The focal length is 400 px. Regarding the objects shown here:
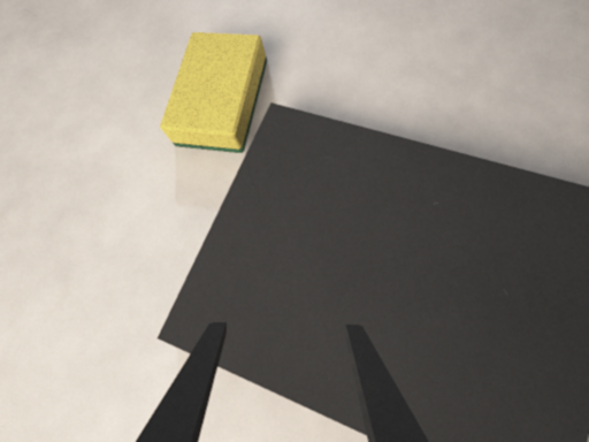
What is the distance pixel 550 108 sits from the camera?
11.56 inches

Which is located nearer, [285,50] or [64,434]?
[64,434]

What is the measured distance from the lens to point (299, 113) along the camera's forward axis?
28.5 cm

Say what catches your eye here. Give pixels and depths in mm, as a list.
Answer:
- box [403,269]: 238 mm
- sponge [215,92]: 304 mm

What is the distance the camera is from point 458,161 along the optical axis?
25.6 cm

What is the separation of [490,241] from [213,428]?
0.679 feet

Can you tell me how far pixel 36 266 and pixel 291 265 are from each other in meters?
0.207

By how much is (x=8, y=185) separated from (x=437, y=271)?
34.9 centimetres

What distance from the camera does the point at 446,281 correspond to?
23.2 centimetres

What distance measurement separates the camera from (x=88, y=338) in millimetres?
282

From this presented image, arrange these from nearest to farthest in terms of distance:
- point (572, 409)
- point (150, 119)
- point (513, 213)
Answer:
1. point (572, 409)
2. point (513, 213)
3. point (150, 119)

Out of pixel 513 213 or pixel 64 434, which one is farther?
pixel 64 434

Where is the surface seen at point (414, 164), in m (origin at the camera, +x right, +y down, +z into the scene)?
(0.079, -0.037, 0.260)

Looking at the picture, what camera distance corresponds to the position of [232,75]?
0.308 meters

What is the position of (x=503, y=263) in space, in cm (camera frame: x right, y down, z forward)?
(12.2, 2.5, 23.1)

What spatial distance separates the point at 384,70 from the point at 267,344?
234 mm

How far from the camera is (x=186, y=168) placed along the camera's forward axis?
0.319m

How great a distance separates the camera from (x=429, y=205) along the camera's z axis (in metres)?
0.249
